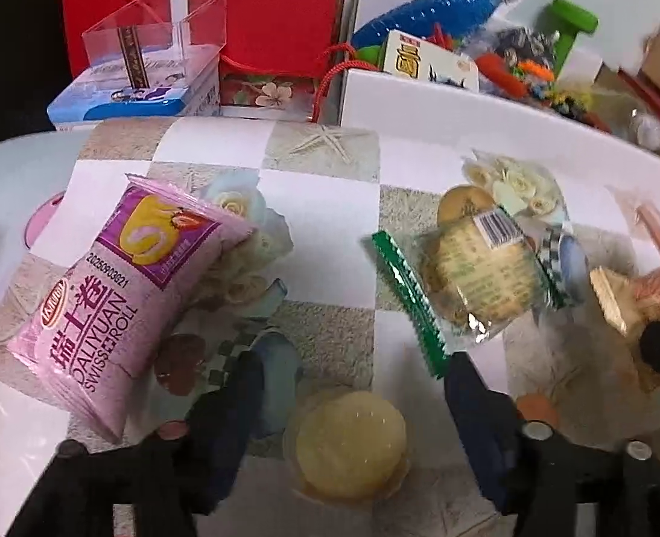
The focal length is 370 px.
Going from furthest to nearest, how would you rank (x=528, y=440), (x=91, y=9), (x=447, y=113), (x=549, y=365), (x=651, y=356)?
(x=91, y=9)
(x=447, y=113)
(x=549, y=365)
(x=651, y=356)
(x=528, y=440)

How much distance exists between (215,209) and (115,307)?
6.1cm

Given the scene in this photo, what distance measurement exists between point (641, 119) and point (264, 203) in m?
0.415

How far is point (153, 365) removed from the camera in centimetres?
13.4

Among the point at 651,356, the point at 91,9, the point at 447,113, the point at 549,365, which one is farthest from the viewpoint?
the point at 91,9

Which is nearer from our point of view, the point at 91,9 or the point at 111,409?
the point at 111,409

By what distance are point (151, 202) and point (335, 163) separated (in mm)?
95

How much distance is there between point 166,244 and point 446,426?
0.417 feet

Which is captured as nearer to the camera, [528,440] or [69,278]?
[528,440]

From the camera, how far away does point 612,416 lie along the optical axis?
0.134m

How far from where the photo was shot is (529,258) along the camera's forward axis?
0.153 metres

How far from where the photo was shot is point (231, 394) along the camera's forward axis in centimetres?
8.5

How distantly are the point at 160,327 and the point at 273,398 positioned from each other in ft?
0.163

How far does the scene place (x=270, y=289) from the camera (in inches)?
6.26

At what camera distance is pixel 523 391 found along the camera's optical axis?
0.141m

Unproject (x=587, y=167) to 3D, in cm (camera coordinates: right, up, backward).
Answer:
(20.4, 8.1, -23.6)

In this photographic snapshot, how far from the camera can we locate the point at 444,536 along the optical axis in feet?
0.346

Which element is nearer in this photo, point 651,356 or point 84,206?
point 651,356

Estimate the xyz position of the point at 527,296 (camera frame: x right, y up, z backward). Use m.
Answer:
(0.086, -0.013, -0.145)

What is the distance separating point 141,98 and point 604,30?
0.623 m

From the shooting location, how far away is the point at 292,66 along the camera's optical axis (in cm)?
31.1

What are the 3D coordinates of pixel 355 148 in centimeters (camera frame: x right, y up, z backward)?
(1.3, 6.6, -19.5)

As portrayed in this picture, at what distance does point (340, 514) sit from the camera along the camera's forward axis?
0.361 ft
